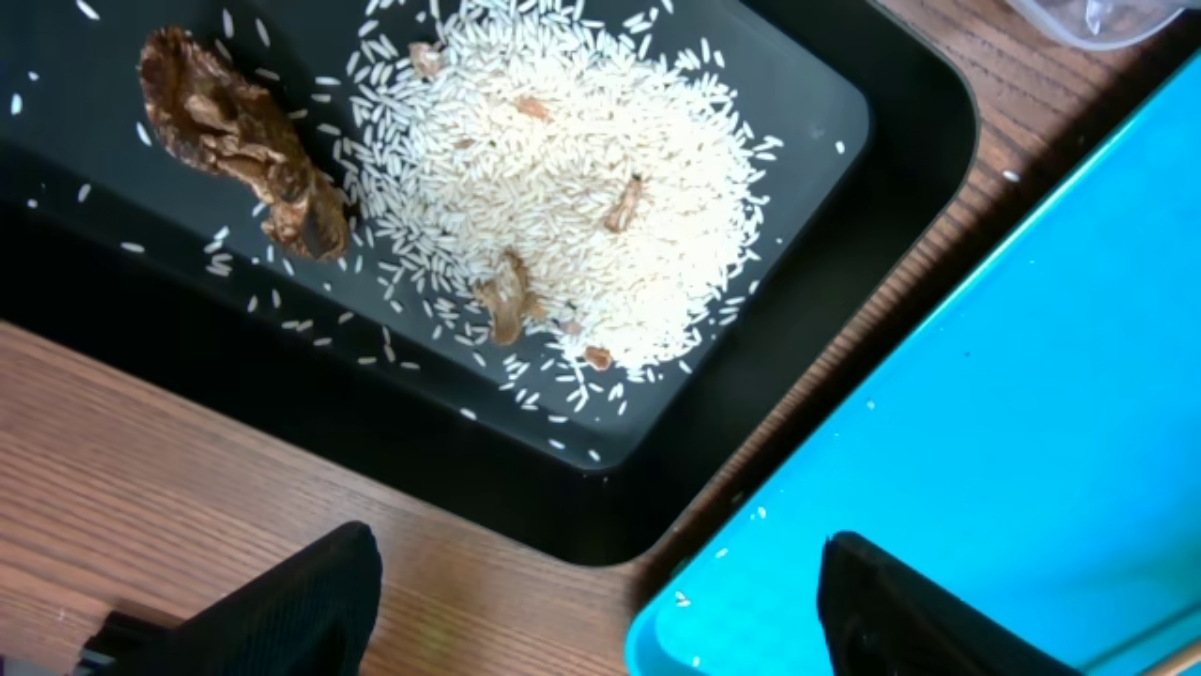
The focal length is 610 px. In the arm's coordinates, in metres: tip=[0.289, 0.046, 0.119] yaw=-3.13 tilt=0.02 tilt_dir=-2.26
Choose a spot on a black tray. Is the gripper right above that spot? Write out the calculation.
Black tray: pixel (136, 308)
Spot straight below the gripper: (595, 287)
Gap right in the image ≈ -0.145 m
Gap up in the image ≈ -0.002 m
Image right, in the arm's axes = (cos(yaw), sin(yaw)) = (cos(-3.13), sin(-3.13)) = (-1.000, -0.012)
Image up, in the arm's axes = (-sin(yaw), cos(yaw)) = (0.012, -1.000)
Move = gap right × image right + gap up × image up = -0.145 × (-1.000, -0.012) + (-0.002) × (0.012, -1.000) = (0.145, 0.004) m
Goal = tip + move = (0.289, 0.046) + (0.145, 0.004) = (0.434, 0.050) m
Length of the move = √(0.145² + 0.004²) = 0.145 m
Lined up (within 0.02 m)? 0.145 ≥ 0.02, so no
